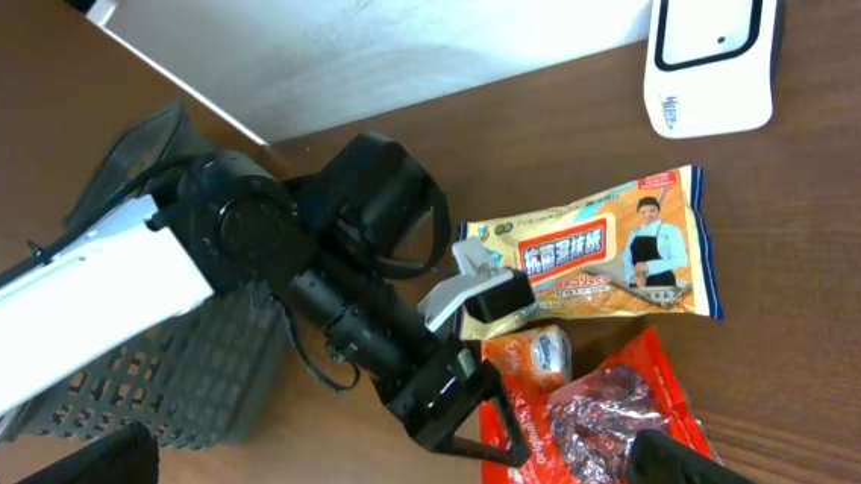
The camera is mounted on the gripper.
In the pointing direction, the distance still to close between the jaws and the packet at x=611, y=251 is 12.0 in.
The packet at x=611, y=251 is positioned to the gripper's right.
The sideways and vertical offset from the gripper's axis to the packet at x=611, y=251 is 7.1 in right and 3.2 in down.
